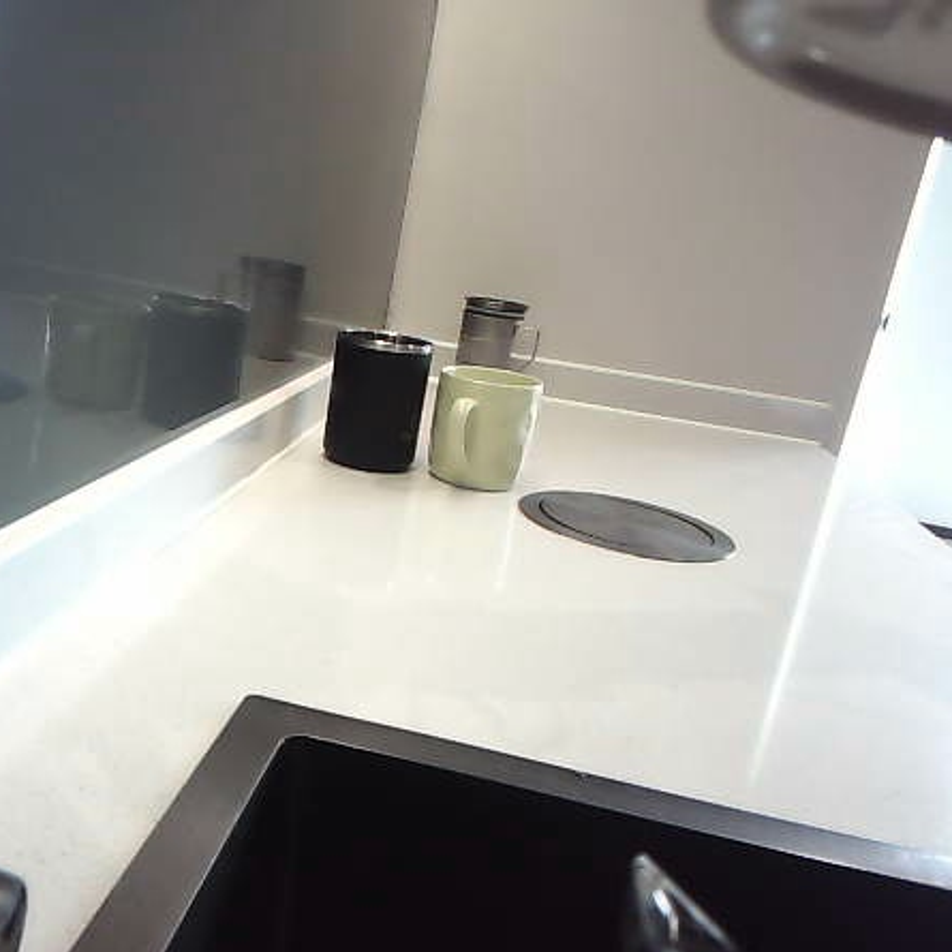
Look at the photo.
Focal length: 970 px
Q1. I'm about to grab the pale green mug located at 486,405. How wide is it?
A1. 8.0 cm.

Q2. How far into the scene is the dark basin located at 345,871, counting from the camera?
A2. 39.6 cm.

